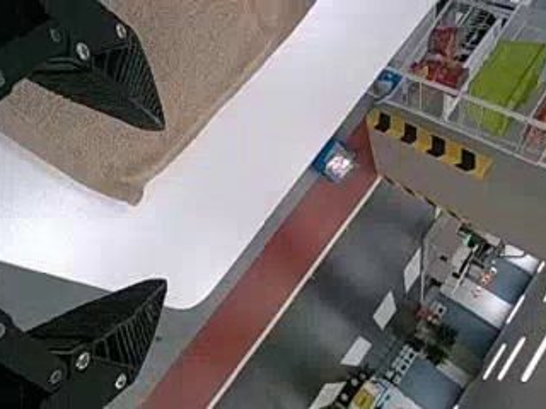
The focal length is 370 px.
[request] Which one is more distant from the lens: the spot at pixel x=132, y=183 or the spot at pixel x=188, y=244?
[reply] the spot at pixel x=188, y=244
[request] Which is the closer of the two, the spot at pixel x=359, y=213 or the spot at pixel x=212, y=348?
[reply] the spot at pixel x=212, y=348
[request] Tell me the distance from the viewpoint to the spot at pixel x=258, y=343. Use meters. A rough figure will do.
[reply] 2.9 metres
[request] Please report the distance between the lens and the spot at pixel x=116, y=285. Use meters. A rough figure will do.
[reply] 0.4 metres
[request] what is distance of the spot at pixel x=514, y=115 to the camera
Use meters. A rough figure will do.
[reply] 1.3 metres
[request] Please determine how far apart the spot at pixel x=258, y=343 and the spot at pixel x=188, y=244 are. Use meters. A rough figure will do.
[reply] 2.7 metres
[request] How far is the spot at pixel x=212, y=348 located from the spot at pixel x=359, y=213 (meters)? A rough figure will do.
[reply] 1.6 metres
